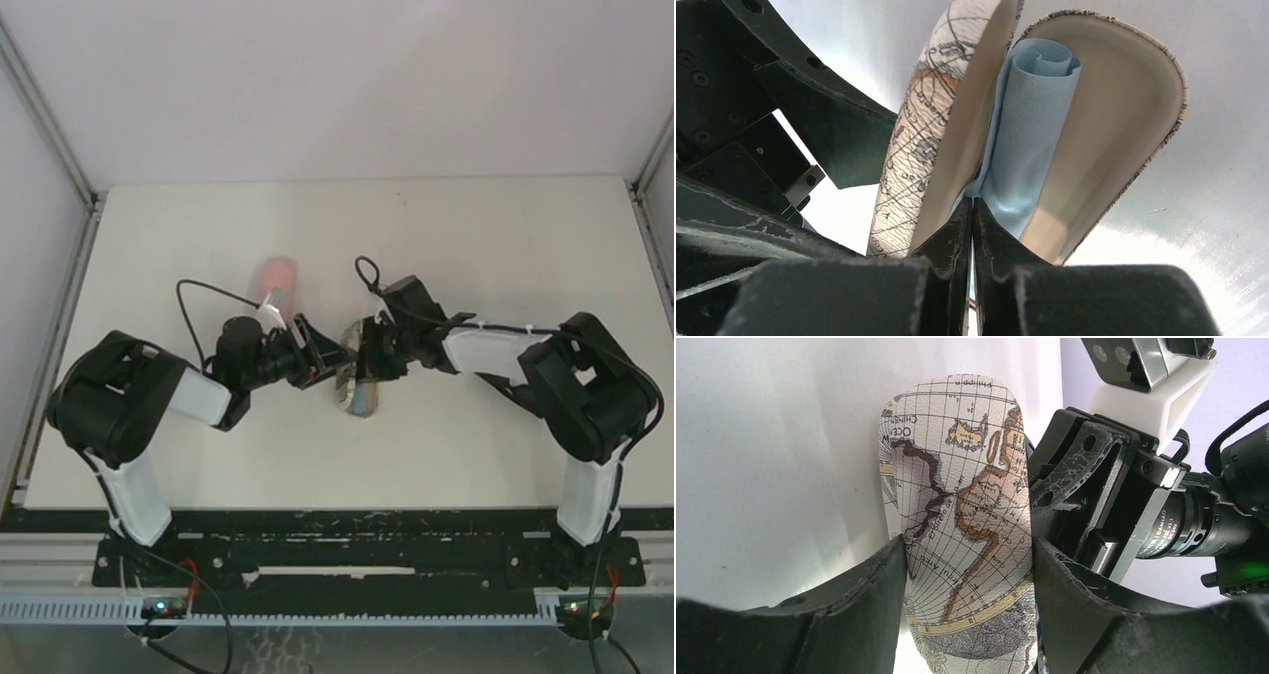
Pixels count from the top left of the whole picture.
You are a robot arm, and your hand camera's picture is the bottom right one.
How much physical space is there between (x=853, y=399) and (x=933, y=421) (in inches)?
2.35

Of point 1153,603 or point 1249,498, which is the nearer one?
point 1153,603

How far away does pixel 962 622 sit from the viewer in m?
0.139

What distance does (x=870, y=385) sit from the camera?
0.164m

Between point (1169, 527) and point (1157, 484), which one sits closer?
point (1157, 484)

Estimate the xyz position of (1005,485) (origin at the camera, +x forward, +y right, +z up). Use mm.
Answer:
(126, 12, 9)

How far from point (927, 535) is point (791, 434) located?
7.1 centimetres

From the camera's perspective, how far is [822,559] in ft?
0.456

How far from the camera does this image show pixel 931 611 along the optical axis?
140mm

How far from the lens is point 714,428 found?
4.01 inches

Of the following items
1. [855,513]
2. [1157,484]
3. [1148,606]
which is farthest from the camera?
[855,513]

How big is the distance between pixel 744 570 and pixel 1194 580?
85.6 cm

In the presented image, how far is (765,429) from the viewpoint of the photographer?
117 millimetres

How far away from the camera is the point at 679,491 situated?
0.094 meters

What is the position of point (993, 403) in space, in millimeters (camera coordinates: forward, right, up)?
(122, 8, 43)

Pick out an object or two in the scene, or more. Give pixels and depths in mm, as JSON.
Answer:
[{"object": "case", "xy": [955, 464], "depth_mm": 124}]

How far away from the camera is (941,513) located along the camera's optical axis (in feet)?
0.420

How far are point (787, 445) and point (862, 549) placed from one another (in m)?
0.063
